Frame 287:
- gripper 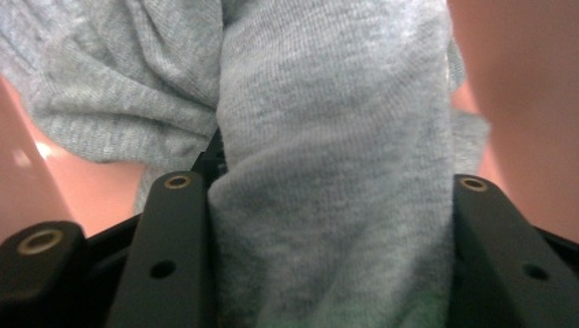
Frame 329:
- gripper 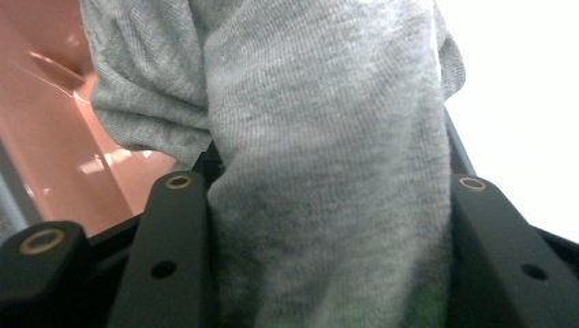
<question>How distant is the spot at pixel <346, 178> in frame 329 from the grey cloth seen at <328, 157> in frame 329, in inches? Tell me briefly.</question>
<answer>About 0.2 in, straight-line.</answer>
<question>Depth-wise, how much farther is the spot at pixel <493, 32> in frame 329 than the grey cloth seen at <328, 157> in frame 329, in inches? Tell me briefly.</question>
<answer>Just about 7.1 in.</answer>
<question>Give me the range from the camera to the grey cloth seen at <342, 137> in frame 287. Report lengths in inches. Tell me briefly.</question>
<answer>2.5 in, roughly.</answer>
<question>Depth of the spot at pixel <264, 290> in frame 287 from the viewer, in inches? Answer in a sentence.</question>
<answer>The camera is 2.7 in from the spot at pixel <264, 290> in frame 287.</answer>
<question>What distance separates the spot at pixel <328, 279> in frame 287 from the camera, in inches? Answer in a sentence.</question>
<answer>The depth is 2.6 in.</answer>
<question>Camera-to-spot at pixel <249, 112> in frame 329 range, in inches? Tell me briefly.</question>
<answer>About 2.8 in from the camera.</answer>
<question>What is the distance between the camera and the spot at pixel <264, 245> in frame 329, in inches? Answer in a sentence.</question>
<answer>It's roughly 2.7 in from the lens.</answer>
